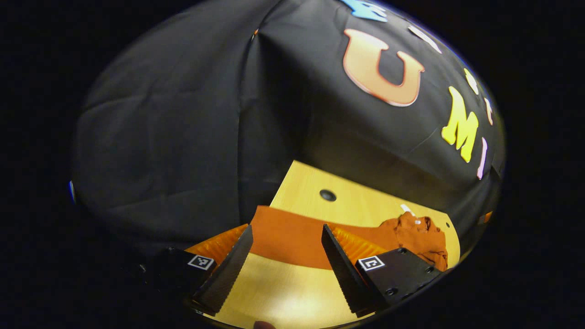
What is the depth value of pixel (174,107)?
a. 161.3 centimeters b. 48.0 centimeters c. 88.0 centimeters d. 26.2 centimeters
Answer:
d
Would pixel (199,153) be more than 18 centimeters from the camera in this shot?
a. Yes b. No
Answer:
a
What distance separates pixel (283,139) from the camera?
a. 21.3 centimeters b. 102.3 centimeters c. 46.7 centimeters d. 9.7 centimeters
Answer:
c
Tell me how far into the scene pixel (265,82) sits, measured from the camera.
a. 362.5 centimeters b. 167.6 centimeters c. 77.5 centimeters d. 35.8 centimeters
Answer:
d
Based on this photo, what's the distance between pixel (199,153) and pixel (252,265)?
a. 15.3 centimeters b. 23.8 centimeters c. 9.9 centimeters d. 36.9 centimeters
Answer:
d
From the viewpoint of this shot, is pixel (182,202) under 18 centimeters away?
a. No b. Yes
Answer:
a
